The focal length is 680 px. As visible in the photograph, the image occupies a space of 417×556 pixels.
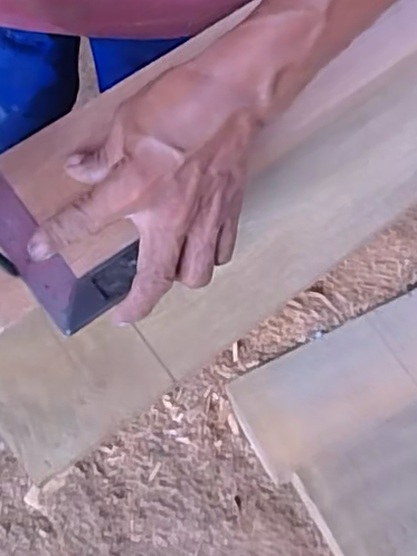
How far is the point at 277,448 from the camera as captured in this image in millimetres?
623

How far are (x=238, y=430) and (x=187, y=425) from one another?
0.159ft

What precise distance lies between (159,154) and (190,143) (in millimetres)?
19

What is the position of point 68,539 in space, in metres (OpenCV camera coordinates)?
(-0.124, 0.227, 0.606)

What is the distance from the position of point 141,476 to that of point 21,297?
0.919ft

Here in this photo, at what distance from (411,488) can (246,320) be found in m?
0.217

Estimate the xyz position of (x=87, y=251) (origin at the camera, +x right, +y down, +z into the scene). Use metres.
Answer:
(-0.078, -0.018, 0.429)

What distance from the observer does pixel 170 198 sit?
39.2 cm

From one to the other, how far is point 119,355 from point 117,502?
0.666 feet

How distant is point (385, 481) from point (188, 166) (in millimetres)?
356

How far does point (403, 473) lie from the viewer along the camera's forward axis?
611 mm

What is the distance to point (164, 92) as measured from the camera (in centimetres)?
38.5

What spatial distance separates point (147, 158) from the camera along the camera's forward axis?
1.258ft

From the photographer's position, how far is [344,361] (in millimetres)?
666

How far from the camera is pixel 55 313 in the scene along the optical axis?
1.353ft

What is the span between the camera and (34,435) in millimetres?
459

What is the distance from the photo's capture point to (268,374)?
653mm

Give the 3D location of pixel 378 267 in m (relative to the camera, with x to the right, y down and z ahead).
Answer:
(0.165, -0.013, 0.705)
